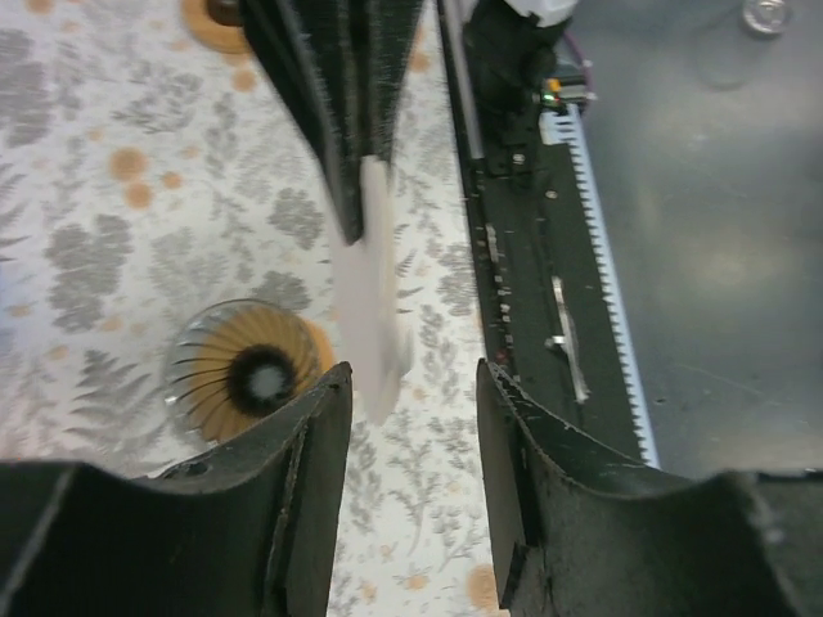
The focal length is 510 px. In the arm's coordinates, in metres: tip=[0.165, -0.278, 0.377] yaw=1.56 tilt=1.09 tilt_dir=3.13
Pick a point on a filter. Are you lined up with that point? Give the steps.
Filter: at (247, 356)
Where the gripper would land if lowered straight down: (417, 411)
Gap right in the picture ≈ -0.137 m
Gap up in the picture ≈ 0.041 m
Picture right, in the arm's axes = (cos(yaw), sin(yaw)) = (cos(1.56), sin(1.56)) = (0.011, 1.000)
Picture up, in the arm's axes = (-sin(yaw), cos(yaw)) = (-1.000, 0.011)
Move = gap right × picture right + gap up × picture up = -0.137 × (0.011, 1.000) + 0.041 × (-1.000, 0.011) = (-0.043, -0.137) m
Target = tip + move = (0.165, -0.278) + (-0.043, -0.137) = (0.122, -0.415) m
Length of the move = √((-0.043)² + (-0.137)²) = 0.144 m
Lined up (within 0.02 m)? 0.144 ≥ 0.02, so no
